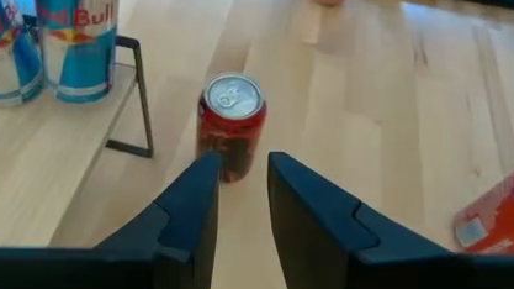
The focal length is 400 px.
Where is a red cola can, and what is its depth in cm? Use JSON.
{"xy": [232, 106], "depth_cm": 36.0}
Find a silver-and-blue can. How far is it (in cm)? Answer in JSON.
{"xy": [75, 5], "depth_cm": 23.3}
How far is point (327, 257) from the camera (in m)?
0.066
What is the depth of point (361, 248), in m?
0.058
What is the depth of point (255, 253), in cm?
40.3
